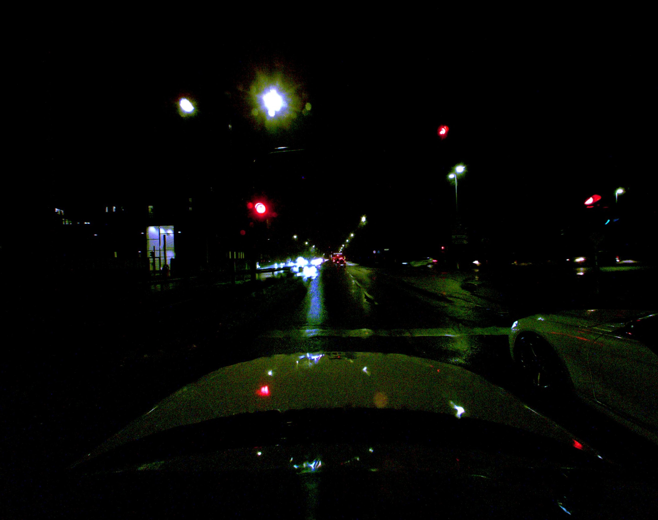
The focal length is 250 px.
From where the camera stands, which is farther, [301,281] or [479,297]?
[301,281]

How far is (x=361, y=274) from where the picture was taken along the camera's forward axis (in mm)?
22155

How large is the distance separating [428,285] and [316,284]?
637cm

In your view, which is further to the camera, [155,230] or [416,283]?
[155,230]

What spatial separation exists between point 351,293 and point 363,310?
12.6 ft

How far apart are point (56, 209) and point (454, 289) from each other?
1253cm

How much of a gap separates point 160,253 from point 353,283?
24.9m

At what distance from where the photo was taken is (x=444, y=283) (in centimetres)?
1397

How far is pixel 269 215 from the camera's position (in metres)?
8.88

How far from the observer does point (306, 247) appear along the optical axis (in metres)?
42.4

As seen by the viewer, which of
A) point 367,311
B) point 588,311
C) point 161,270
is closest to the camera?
point 588,311

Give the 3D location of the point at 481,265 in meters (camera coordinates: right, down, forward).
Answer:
(16.57, 0.82, 27.60)

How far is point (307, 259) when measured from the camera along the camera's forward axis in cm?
5037

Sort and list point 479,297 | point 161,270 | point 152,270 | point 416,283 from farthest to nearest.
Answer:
point 161,270 → point 152,270 → point 416,283 → point 479,297

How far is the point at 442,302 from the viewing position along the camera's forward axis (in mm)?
8521

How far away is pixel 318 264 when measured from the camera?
42339mm

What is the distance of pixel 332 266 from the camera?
42355mm

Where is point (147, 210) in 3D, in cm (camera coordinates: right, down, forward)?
(-3231, -830, 4267)

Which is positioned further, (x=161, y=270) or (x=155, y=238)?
(x=161, y=270)

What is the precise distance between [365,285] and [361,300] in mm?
5145

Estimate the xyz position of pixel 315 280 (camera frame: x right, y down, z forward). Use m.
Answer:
(-1.27, 1.55, 17.22)

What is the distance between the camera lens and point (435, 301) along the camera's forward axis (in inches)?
342

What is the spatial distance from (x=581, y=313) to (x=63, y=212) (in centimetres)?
571
